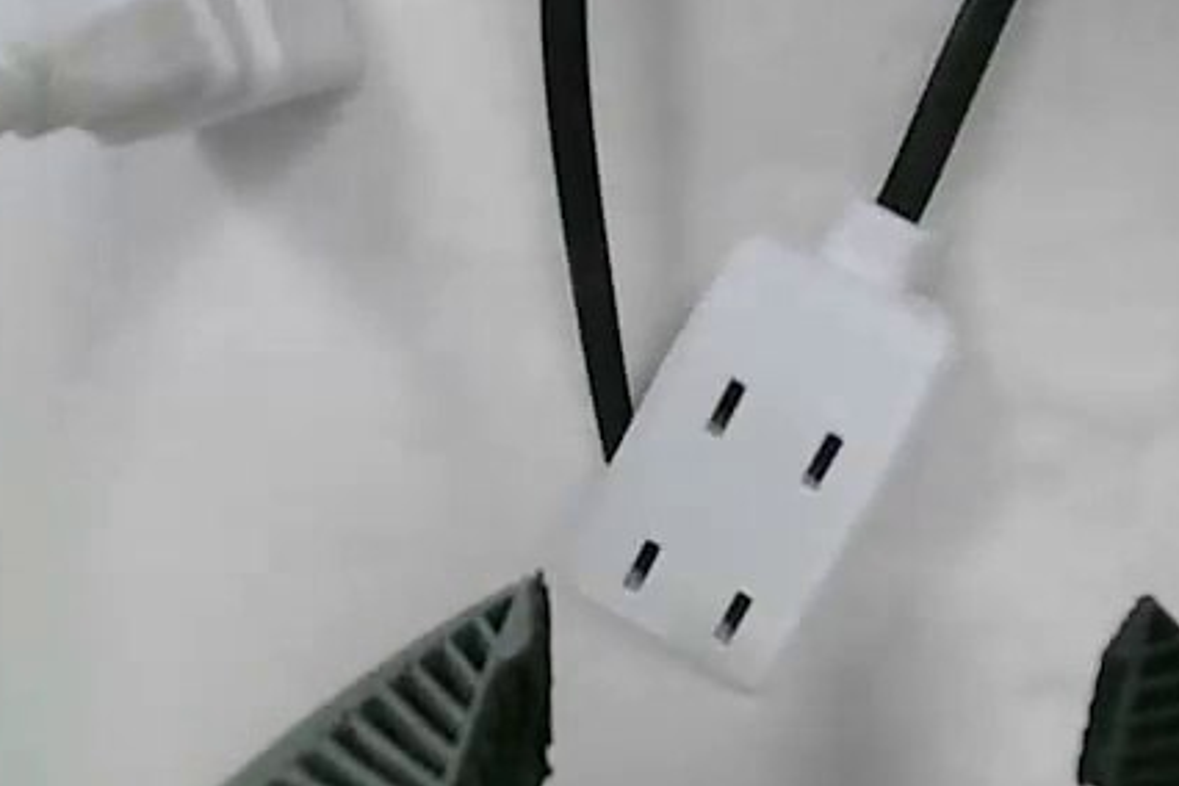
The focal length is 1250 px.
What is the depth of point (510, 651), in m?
0.116
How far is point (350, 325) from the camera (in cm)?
15.7
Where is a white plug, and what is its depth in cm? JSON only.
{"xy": [792, 388], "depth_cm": 13.3}
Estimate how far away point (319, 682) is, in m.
0.177
